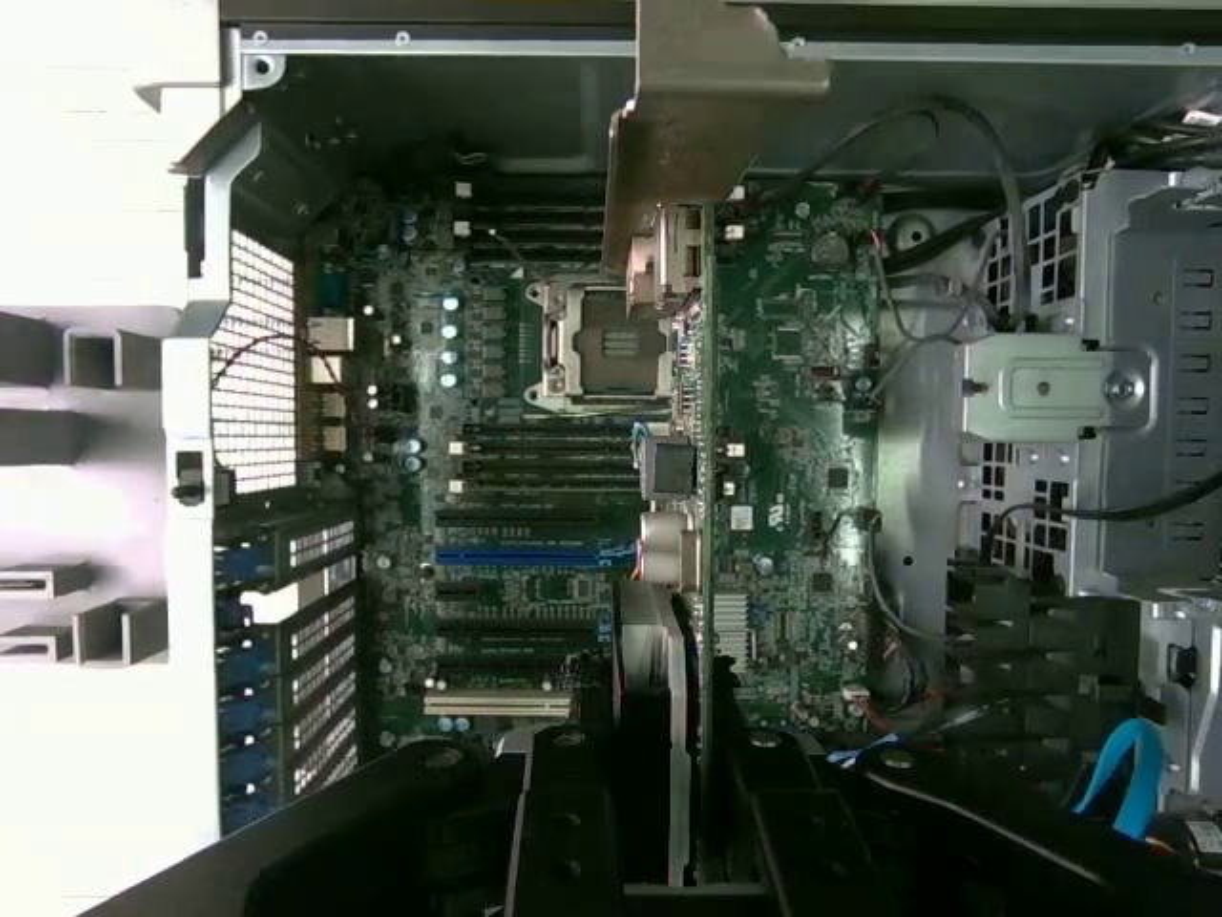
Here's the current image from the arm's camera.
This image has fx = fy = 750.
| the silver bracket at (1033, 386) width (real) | 5 cm |
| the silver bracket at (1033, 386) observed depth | 34 cm |
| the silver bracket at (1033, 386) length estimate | 9 cm |
